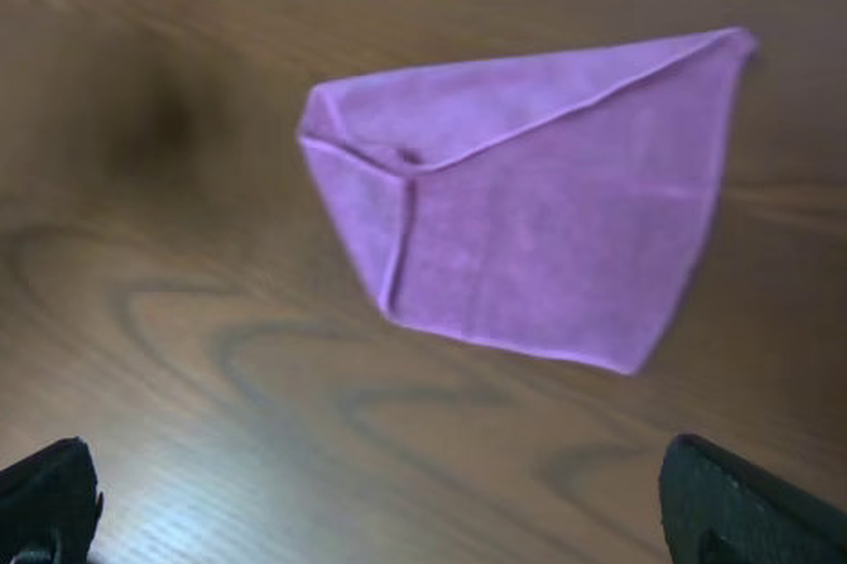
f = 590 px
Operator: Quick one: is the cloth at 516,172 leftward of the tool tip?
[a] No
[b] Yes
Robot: a
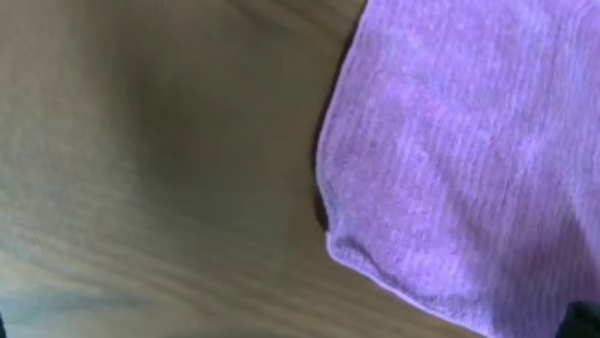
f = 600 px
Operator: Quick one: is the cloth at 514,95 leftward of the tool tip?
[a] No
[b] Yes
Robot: a
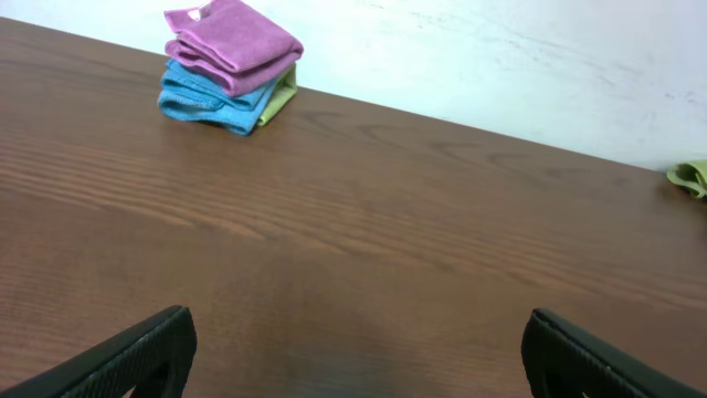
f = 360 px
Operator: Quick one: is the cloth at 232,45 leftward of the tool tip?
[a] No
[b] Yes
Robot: b
